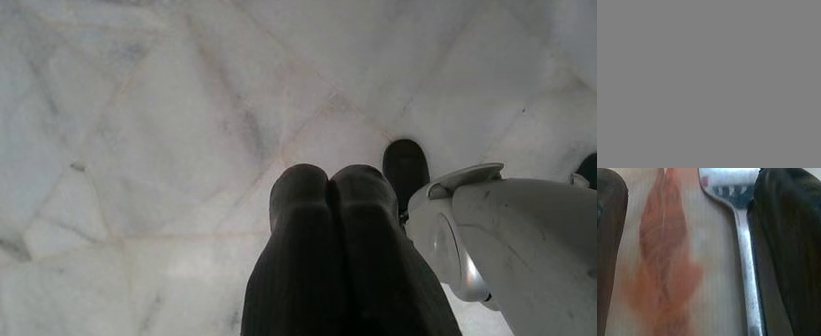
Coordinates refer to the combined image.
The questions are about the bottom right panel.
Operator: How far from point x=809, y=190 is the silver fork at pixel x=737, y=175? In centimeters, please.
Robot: 3.4 centimeters
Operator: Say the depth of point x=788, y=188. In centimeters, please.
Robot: 8.9 centimeters
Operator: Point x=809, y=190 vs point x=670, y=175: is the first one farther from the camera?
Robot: No
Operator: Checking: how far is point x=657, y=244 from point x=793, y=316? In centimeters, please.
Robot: 4.5 centimeters
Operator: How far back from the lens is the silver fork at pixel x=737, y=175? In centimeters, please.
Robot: 11.3 centimeters
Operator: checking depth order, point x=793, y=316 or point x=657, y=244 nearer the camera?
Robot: Point x=793, y=316
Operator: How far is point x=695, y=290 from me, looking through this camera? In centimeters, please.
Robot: 9.8 centimeters
